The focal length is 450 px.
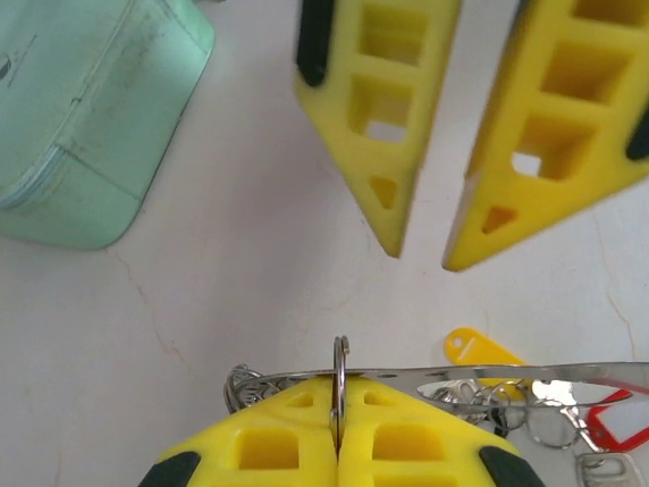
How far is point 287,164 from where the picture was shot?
338mm

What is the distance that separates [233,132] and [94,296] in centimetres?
17.2

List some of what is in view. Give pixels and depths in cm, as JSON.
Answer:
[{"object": "yellow key", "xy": [474, 345], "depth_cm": 23.8}, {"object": "red key", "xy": [601, 427], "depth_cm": 20.5}]

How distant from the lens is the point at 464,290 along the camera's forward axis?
254 millimetres

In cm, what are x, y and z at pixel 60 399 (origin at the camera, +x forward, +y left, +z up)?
(32.7, 19.2, -11.3)

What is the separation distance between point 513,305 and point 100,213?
0.985 feet

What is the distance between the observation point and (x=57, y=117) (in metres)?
0.316

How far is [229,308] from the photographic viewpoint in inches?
12.05

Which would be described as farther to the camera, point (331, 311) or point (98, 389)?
point (98, 389)

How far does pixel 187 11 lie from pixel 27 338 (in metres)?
0.308

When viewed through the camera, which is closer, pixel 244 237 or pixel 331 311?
pixel 331 311

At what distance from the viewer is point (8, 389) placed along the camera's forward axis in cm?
34.9

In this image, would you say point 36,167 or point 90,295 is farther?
point 90,295

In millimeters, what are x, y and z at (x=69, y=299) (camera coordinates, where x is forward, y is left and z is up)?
(365, 207, -45)

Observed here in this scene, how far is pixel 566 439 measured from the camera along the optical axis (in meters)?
0.209

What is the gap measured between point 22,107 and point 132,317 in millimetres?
179

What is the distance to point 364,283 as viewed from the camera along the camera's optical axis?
0.278 meters

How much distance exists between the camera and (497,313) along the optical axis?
0.797 feet
